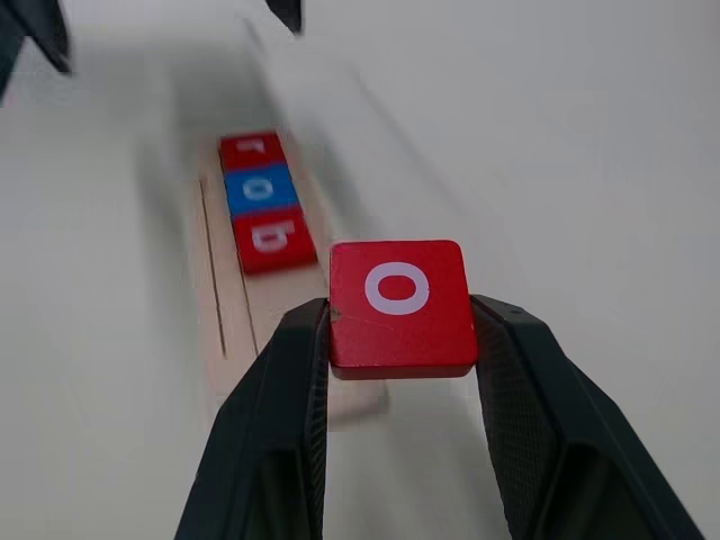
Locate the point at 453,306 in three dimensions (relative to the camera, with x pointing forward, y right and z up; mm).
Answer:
(94, 21, -8)

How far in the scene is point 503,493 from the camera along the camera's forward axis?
7.9 cm

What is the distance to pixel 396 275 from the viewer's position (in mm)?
99

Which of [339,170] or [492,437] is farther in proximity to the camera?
[339,170]

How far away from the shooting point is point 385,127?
0.888 ft

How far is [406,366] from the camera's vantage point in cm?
8.7

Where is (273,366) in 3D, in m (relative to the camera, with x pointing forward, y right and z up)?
(0.071, -0.013, -0.015)

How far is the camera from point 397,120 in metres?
0.276

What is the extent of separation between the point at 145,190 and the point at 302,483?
198 mm

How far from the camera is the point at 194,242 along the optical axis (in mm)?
199

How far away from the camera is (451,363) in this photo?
8.7 centimetres

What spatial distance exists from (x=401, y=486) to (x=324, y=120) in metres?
0.212

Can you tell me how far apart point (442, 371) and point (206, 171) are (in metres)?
0.179

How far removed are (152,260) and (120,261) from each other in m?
0.013

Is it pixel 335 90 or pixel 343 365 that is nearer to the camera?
pixel 343 365

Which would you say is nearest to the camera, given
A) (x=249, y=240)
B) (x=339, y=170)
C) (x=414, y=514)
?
(x=414, y=514)

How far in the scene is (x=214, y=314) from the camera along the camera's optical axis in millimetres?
175

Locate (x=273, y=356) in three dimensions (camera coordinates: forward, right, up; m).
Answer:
(0.073, -0.014, -0.014)

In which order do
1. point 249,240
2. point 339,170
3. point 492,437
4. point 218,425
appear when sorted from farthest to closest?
point 339,170, point 249,240, point 492,437, point 218,425

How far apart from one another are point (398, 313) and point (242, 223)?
0.397 feet

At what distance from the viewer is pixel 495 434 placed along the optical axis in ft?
0.273

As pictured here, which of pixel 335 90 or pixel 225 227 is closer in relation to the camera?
pixel 225 227

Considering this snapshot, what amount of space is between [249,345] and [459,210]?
12.6 centimetres
